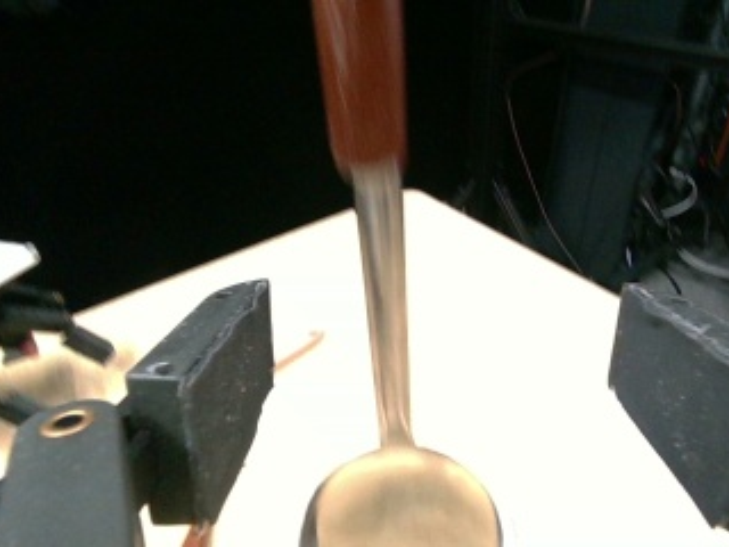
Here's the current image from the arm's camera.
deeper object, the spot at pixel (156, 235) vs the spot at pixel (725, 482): the spot at pixel (156, 235)
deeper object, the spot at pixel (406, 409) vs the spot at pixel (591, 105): the spot at pixel (591, 105)
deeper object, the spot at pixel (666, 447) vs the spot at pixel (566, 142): the spot at pixel (566, 142)
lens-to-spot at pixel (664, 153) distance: 142.5 cm
